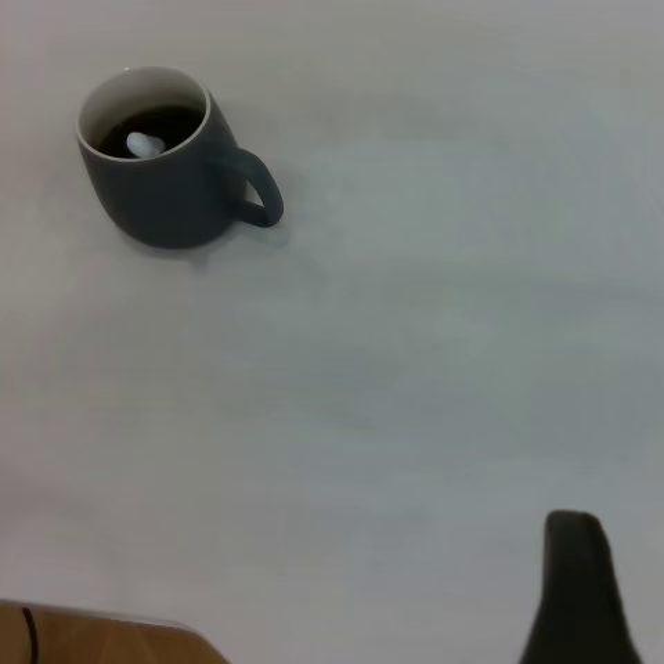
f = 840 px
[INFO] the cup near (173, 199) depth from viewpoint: 52.4 centimeters
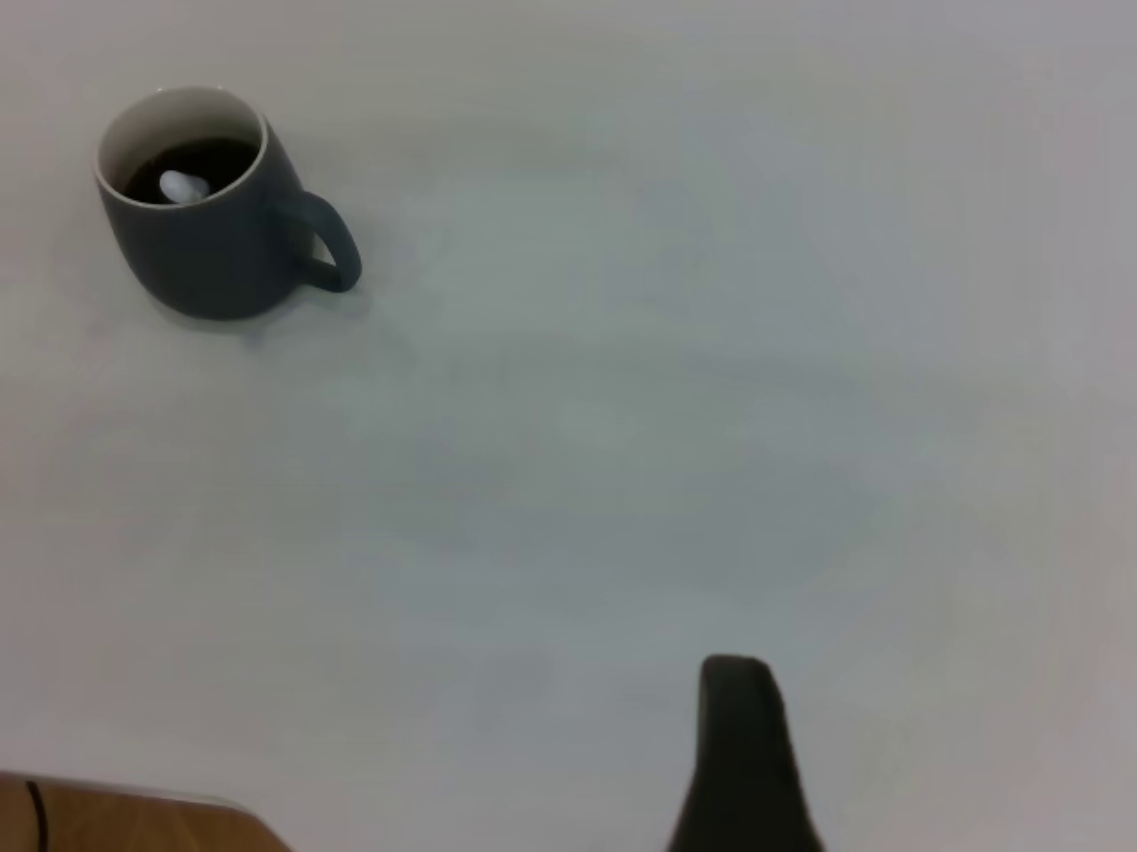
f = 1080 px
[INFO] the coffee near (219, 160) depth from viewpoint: 54.5 centimeters
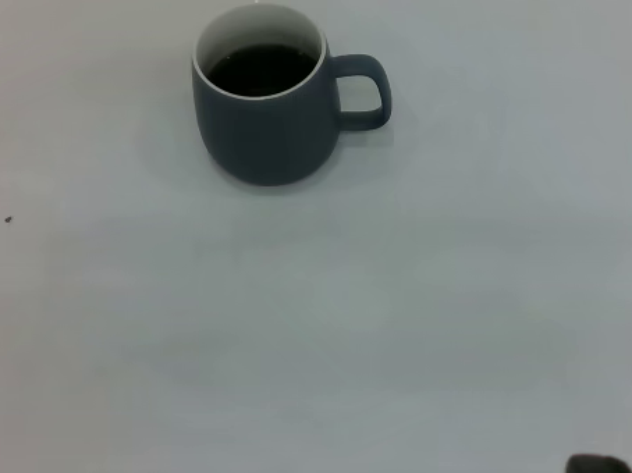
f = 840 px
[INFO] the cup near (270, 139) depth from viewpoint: 52.6 centimeters
